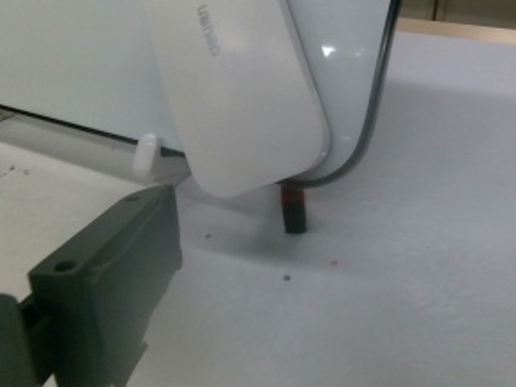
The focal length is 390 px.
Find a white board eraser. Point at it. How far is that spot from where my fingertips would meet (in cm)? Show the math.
Where the fingertips would meet: pixel (344, 197), depth ≈ 11.2 cm
White board eraser: pixel (248, 113), depth ≈ 15.4 cm
Ahead = object depth - fingertip depth = 15.4 - 11.2 = 4.2 cm
Right of the fingertips ≈ -3.5 cm
Down from the fingertips ≈ -3.1 cm
Distance = √(ahead² + right² + down²) = √(4.2² + (-3.5)² + (-3.1)²) = 6.3 cm
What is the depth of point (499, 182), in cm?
21.3
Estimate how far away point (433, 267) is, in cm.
17.2
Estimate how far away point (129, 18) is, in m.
0.209
